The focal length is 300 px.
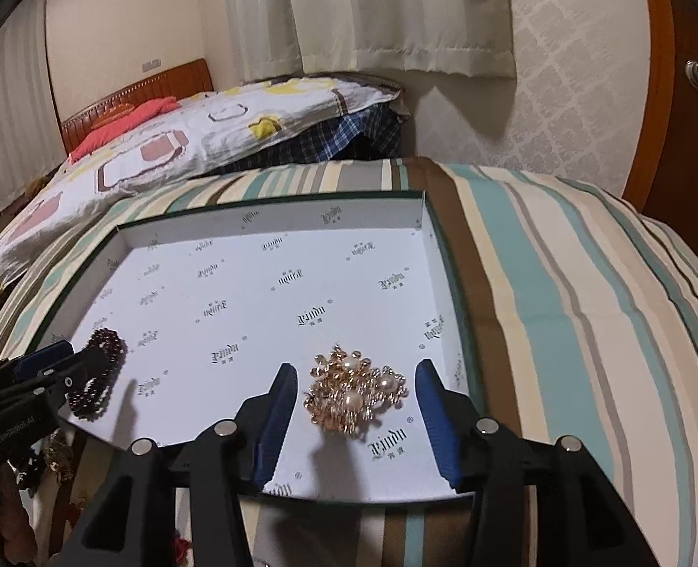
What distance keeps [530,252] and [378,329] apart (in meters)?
0.149

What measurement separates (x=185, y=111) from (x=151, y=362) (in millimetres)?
1389

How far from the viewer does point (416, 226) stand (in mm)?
240

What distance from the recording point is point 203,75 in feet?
6.211

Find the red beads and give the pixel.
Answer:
(99, 382)

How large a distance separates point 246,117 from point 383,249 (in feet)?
2.242

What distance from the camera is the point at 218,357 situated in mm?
165

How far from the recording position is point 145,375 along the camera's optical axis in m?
0.156

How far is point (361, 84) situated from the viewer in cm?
80.8

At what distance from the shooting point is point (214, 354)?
6.58 inches

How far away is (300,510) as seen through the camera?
0.101 m

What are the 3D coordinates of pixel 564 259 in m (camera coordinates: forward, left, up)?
(0.205, -0.184, 0.022)

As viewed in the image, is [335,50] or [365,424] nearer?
[365,424]

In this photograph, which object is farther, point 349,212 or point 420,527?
point 349,212

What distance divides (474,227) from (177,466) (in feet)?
0.838

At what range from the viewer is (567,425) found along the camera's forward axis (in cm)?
11.1

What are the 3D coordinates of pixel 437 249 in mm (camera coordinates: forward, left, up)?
(186, -57, 22)

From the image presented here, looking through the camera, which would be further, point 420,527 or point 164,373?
point 164,373
